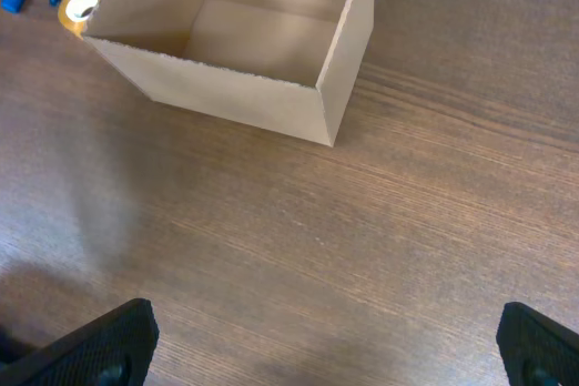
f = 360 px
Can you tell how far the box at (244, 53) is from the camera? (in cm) Roughly 36.8 centimetres
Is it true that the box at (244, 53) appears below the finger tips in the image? No
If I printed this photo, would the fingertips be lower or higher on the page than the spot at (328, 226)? Lower
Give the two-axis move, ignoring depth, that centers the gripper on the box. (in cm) Left: 8.8 centimetres, up: 4.1 centimetres
